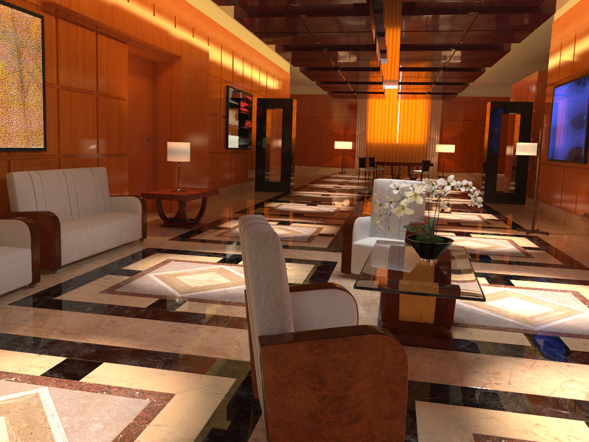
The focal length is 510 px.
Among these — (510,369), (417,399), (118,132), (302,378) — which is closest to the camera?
(302,378)

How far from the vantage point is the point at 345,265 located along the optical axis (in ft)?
16.5

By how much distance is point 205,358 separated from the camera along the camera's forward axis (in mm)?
3057

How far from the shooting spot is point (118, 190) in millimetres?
7296

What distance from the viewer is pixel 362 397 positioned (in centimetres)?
191

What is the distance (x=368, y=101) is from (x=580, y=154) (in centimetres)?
1635

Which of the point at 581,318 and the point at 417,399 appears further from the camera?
the point at 581,318

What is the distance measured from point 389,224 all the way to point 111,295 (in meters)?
2.72

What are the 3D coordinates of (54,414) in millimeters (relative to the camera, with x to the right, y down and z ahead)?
(-1120, 1000, 2382)

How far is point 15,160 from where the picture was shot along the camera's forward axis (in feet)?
17.3

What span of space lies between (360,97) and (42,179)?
16.8 meters

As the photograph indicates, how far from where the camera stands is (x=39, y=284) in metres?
4.49

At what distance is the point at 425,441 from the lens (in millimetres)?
2258

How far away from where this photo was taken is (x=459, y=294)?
2.82 meters

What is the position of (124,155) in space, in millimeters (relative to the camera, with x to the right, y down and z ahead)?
(-2482, -664, 7444)

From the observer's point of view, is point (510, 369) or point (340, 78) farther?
point (340, 78)

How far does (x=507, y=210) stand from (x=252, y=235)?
10529 millimetres

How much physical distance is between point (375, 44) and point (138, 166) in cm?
546

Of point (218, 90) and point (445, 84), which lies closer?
point (218, 90)

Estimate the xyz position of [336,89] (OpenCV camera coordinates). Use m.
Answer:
(1.48, -3.94, 18.06)

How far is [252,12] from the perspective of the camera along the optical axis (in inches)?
320

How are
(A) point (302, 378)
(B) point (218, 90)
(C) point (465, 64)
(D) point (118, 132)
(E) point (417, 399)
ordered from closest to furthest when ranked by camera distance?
(A) point (302, 378) < (E) point (417, 399) < (D) point (118, 132) < (B) point (218, 90) < (C) point (465, 64)

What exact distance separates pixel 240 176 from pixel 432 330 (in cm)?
1001
